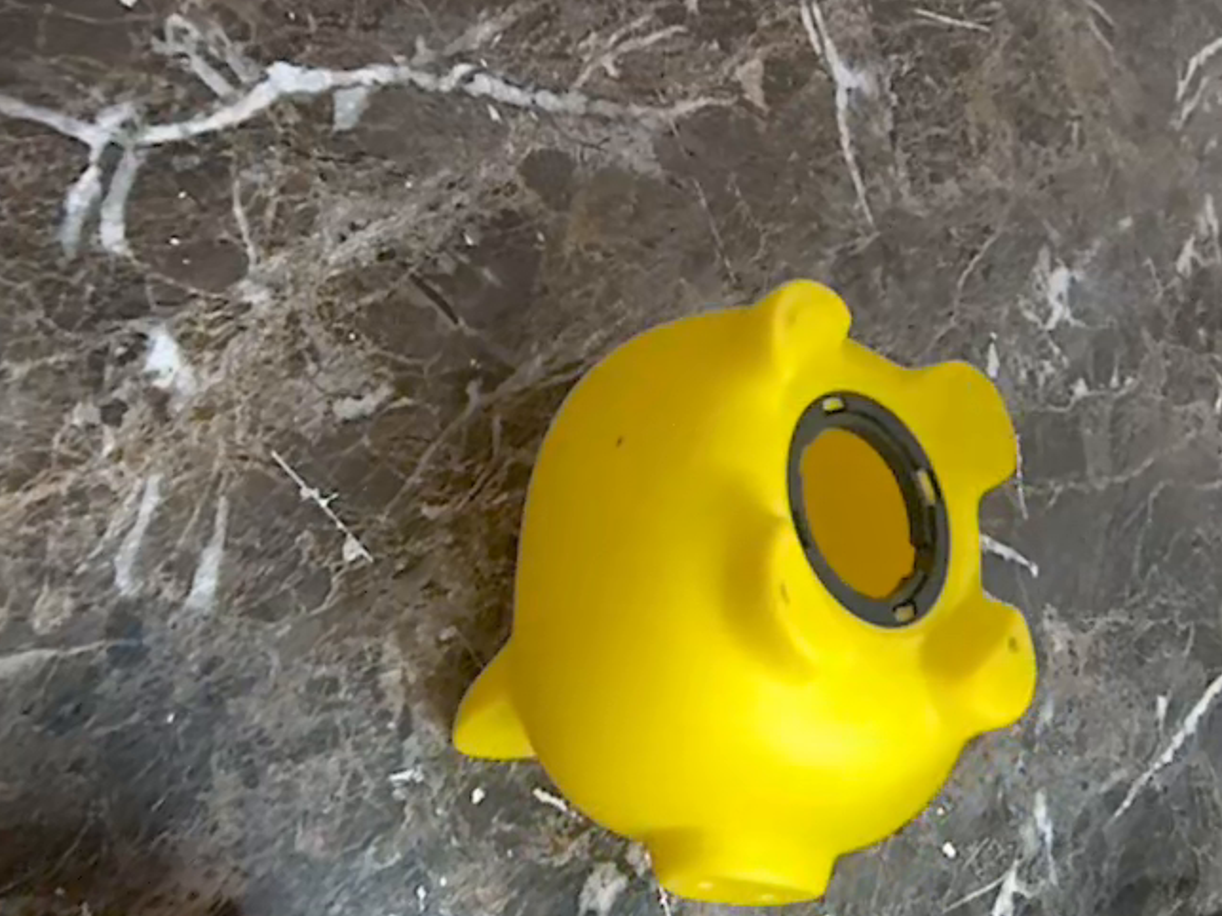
(1) For the yellow piggy bank, is its width over 0.05 metres? Yes or no?
Solution: yes
(2) I'd like the distance from the camera to the yellow piggy bank.
Solution: roughly 0.236 metres
